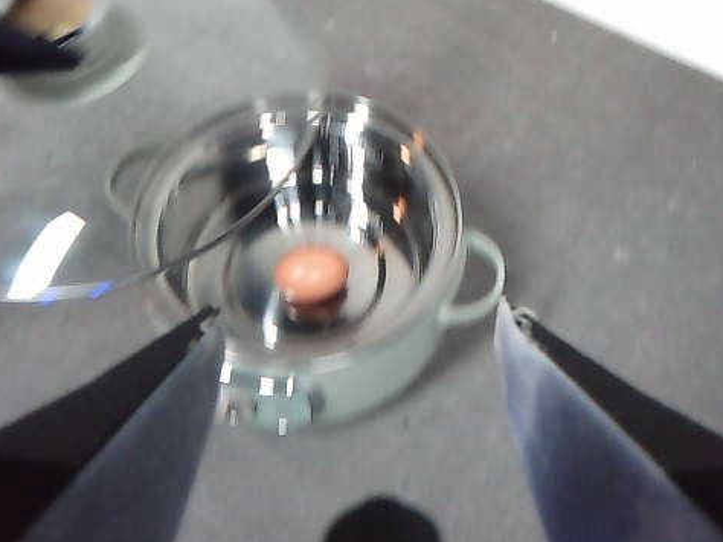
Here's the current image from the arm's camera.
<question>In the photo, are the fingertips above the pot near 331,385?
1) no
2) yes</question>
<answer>2</answer>
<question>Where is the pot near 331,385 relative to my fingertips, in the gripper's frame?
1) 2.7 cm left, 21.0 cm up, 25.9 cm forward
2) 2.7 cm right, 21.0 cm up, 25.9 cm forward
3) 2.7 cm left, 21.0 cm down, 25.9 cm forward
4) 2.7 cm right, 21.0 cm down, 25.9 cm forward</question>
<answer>3</answer>
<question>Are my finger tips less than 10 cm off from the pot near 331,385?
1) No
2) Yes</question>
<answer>1</answer>
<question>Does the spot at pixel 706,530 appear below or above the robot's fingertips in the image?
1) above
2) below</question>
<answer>2</answer>
